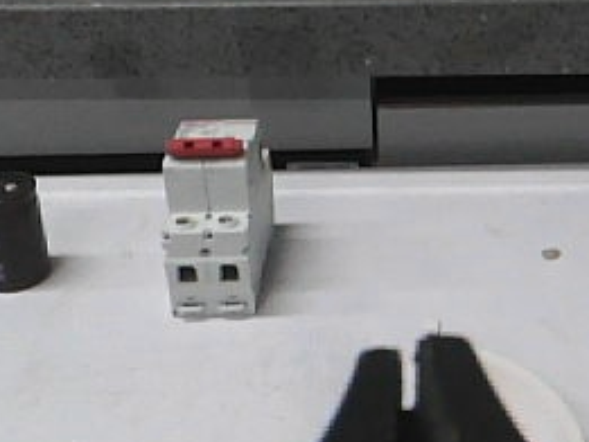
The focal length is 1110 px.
Which way should the small black cylinder at pixel column 1, row 201 slide to reach the nearer side edge of the photo, right or left? Left
Sliding the small black cylinder at pixel column 1, row 201 straight sideways in the image until it meets the white boxy breaker, which direction would it travel: left or right? Right
